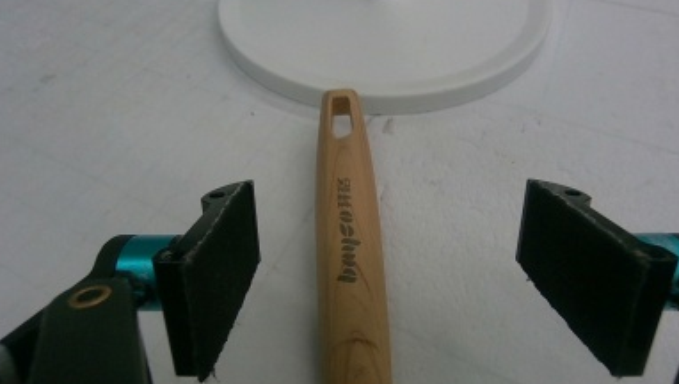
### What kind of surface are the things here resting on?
They are resting on a pale, whitish flat surface with some faint marks and scratches.

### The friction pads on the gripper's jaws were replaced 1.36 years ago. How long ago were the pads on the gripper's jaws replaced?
The pads on the gripper's jaws were replaced 1.36 years ago.

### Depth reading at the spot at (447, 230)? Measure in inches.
6.1

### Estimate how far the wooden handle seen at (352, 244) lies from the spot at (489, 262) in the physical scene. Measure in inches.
2.2

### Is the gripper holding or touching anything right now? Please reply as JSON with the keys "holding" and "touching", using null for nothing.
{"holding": null, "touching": null}

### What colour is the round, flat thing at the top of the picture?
White

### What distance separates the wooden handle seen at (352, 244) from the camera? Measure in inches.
5.1

